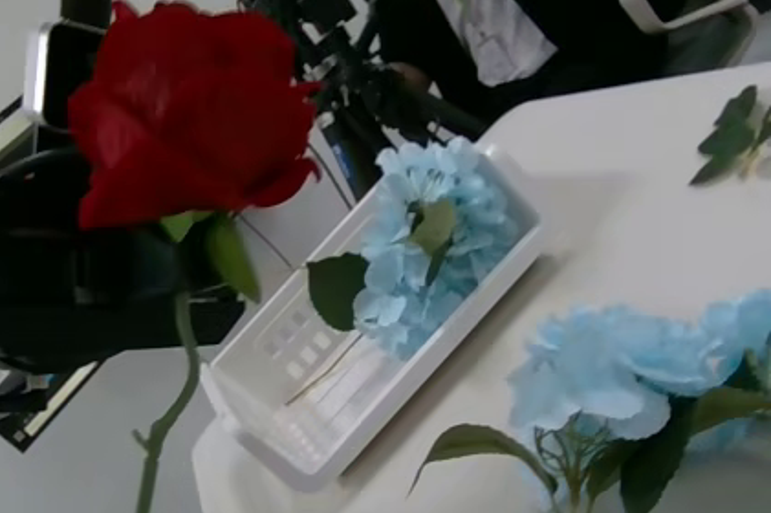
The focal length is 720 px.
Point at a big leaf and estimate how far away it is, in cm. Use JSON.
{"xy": [332, 290], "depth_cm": 73.2}
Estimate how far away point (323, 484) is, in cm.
65.8
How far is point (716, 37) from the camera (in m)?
1.441
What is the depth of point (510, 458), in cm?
53.8
